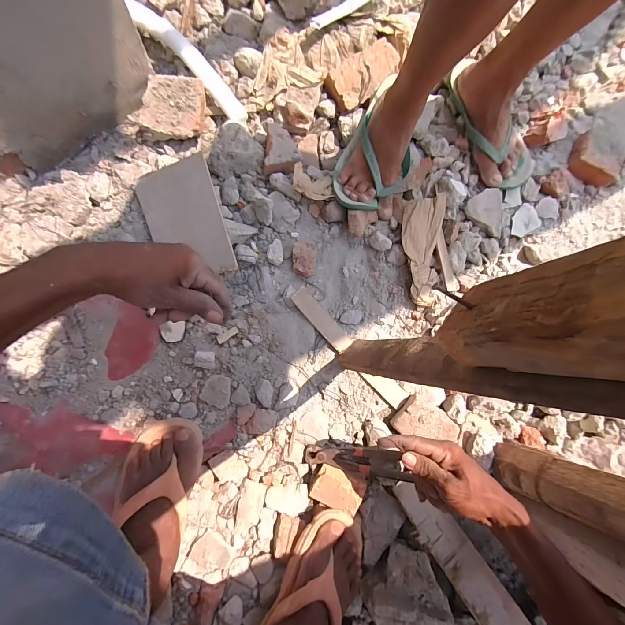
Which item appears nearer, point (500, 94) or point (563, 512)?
point (563, 512)

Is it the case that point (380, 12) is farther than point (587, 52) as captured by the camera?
No

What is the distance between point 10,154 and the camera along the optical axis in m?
0.510

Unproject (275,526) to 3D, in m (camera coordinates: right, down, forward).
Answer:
(-0.061, 0.350, 0.524)

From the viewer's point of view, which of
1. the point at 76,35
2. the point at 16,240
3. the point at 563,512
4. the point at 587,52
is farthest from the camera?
the point at 587,52

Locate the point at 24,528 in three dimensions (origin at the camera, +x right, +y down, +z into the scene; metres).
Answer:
(-0.129, 0.097, 0.143)

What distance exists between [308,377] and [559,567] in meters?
0.387

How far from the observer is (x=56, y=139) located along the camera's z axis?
54.3 cm

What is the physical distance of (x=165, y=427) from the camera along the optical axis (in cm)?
50.1

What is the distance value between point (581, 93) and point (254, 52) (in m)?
0.693

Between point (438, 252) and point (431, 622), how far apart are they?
583 mm

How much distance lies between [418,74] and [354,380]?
0.480 metres

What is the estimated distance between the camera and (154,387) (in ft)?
1.775

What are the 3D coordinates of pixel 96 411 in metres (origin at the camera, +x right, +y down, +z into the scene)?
(-0.345, 0.158, 0.513)

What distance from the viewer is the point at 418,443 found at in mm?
415

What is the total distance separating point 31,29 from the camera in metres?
0.419

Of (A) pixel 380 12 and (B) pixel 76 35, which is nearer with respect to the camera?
(B) pixel 76 35

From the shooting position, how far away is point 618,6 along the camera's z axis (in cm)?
73.7

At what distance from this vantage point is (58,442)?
0.490m

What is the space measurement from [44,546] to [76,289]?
0.191m

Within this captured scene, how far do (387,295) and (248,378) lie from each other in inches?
11.68

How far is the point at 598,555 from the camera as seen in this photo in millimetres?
371

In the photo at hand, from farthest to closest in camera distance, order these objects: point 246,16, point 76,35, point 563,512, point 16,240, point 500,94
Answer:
point 246,16 → point 500,94 → point 16,240 → point 76,35 → point 563,512
